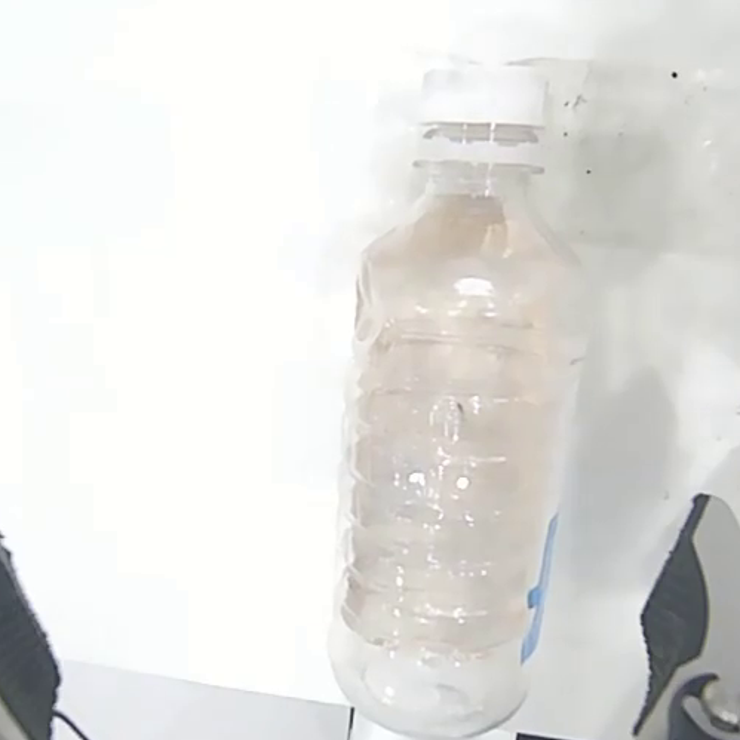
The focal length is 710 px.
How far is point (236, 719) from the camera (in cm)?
118.4
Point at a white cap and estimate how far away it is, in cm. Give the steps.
Position in the image: (476, 92)
Endpoints: (422, 92), (546, 98)
Size in pixels = √((546 - 422)² + (98 - 92)²) = 124 px
Actual size ≈ 2.8 cm
Depth = focal length · actual size / size in pixels = 710 · 2.8 / 124 = 16.0 cm
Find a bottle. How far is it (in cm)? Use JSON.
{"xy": [469, 298], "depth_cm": 16.9}
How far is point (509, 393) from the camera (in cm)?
17.5
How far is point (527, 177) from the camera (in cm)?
18.7
